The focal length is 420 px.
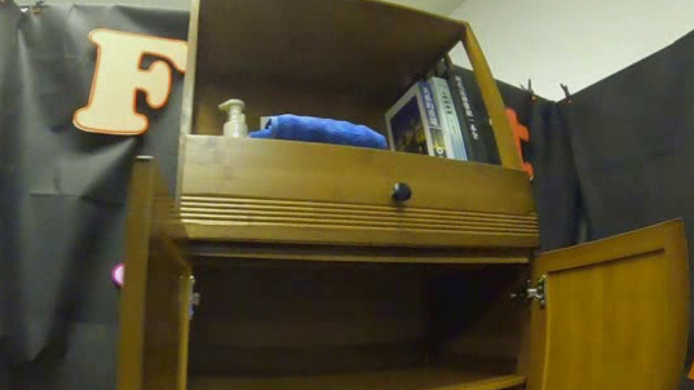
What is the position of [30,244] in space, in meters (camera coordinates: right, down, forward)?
(-0.583, 0.097, 0.599)

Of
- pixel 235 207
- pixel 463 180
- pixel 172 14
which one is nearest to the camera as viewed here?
pixel 235 207

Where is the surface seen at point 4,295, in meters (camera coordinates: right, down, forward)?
(-0.585, 0.194, 0.516)

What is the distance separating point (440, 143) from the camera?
2.572 feet

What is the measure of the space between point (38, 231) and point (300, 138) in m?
0.542

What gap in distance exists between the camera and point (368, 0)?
0.745m

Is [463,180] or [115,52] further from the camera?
[115,52]

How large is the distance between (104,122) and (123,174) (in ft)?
0.478

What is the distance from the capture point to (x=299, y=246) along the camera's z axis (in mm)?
484

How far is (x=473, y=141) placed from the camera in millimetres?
774

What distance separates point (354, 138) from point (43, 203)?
0.602 metres

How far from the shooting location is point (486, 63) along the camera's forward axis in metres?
0.794

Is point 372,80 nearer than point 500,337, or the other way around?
point 500,337

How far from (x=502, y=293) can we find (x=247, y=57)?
73.9 cm

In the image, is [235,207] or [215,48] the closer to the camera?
[235,207]

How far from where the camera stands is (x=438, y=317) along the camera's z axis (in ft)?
2.838

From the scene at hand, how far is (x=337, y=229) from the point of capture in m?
0.500

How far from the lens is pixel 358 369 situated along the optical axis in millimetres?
811

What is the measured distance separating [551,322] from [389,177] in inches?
14.25

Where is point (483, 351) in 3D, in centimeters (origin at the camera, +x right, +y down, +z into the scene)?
(28.1, 31.5, 70.7)

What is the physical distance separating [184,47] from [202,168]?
24.93 inches

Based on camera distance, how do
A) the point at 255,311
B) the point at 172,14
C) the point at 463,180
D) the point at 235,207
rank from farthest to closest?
the point at 172,14, the point at 255,311, the point at 463,180, the point at 235,207

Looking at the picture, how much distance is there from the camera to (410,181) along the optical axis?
22.46 inches
